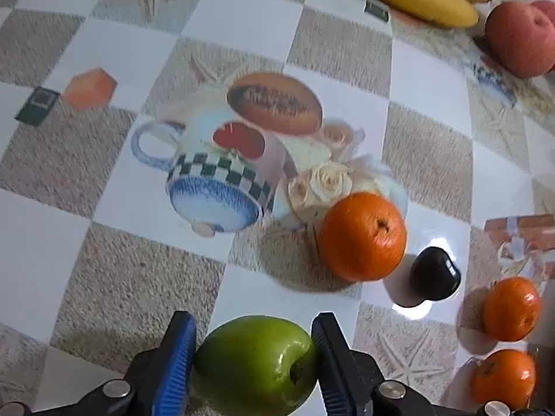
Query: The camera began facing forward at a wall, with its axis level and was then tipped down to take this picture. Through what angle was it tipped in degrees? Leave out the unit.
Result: 67
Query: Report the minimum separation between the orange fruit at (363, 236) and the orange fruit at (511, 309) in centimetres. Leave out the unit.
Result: 6.9
